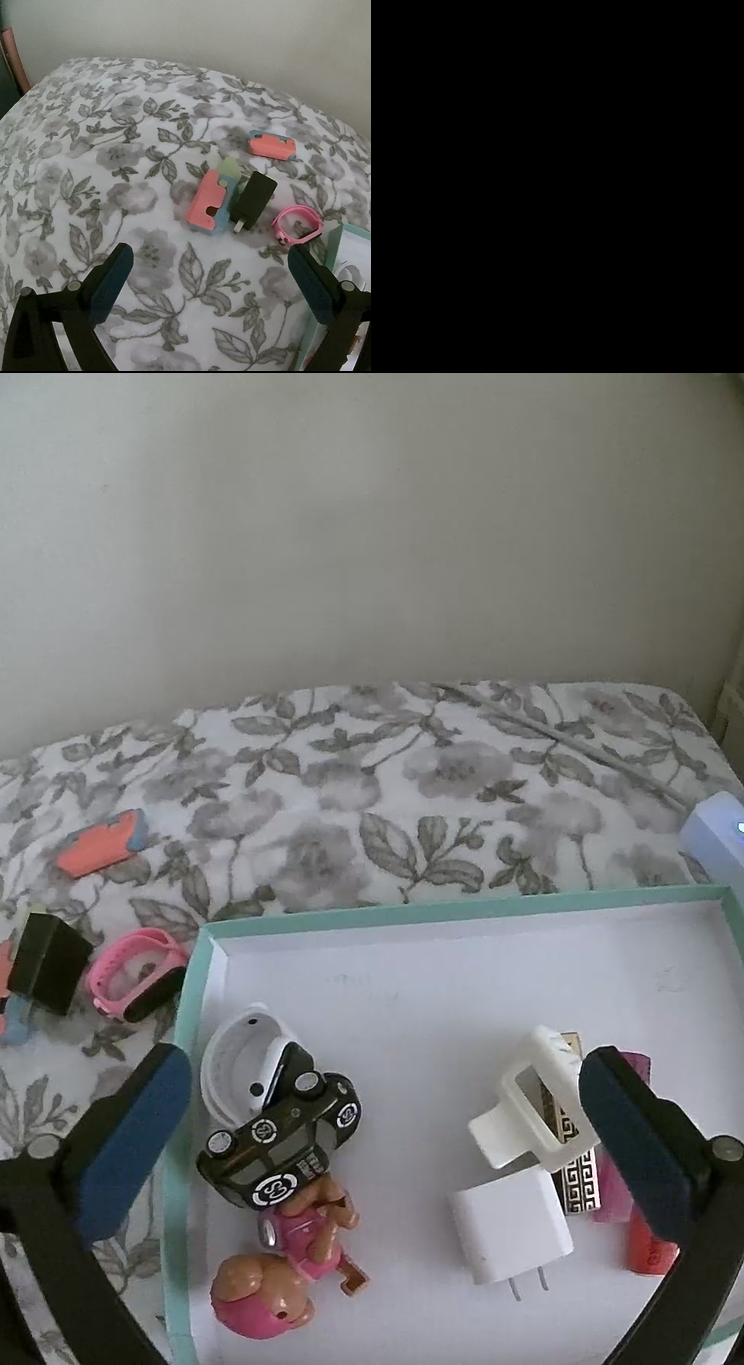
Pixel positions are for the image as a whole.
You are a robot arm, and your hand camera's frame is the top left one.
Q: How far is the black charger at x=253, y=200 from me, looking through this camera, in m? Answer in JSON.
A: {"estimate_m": 0.196}
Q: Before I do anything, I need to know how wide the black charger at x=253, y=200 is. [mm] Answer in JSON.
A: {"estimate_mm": 31}
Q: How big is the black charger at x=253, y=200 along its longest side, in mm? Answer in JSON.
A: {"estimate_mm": 67}
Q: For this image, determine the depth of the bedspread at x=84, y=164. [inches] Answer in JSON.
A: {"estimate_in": 9.7}
